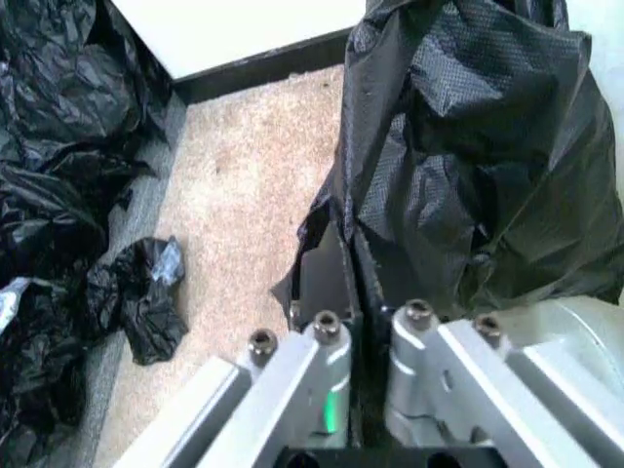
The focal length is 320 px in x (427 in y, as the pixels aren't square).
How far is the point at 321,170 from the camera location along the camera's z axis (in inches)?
20.57

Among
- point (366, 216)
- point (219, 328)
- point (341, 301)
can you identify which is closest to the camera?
point (341, 301)

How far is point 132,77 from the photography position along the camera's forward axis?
2.047 feet

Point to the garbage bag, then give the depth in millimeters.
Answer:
[468,146], 135 millimeters

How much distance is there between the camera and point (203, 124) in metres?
0.680

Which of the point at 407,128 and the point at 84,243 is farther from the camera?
the point at 84,243

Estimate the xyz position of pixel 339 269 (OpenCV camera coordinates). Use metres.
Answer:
(0.011, 0.009, 0.108)

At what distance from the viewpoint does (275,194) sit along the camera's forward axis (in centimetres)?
54.3

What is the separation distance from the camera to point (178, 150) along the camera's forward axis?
27.07 inches

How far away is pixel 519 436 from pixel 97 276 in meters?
0.640

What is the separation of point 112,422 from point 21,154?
1.247 ft

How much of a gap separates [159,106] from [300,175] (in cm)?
36.4

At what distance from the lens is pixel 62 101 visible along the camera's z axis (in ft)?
1.848

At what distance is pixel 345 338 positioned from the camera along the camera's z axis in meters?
0.084

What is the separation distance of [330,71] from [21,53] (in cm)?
52.8

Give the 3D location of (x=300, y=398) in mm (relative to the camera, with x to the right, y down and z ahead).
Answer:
(-2, 27, 70)

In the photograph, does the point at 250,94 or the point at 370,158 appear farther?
the point at 250,94

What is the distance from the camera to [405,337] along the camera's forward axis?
0.081 metres
